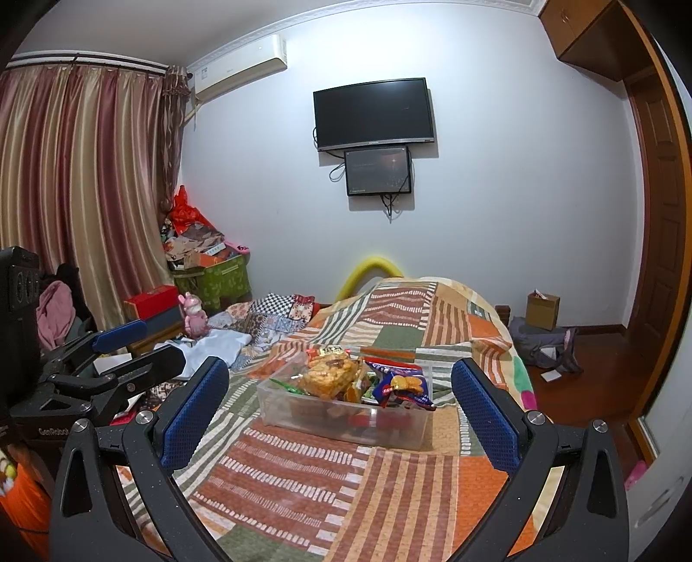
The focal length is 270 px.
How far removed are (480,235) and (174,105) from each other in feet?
8.513

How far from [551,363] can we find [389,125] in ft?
5.527

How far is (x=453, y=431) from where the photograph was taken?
1.082 feet

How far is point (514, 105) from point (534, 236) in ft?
2.820

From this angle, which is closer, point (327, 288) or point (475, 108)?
point (475, 108)

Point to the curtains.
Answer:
(78,182)

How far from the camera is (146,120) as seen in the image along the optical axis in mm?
1407

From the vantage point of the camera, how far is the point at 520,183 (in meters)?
1.264

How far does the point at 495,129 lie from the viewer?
1204 millimetres

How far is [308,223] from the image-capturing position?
5.799 feet

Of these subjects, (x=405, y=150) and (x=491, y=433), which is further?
(x=405, y=150)

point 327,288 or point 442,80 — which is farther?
point 327,288

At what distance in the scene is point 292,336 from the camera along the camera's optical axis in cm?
76.9

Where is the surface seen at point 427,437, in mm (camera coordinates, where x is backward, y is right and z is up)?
(-334, 132, -222)

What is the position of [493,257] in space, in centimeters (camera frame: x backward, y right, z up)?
(-146.4, 97.3, 18.6)

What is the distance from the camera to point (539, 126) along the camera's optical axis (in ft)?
3.562

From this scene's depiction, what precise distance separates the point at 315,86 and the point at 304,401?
1.872 metres

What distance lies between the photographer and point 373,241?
5.505ft
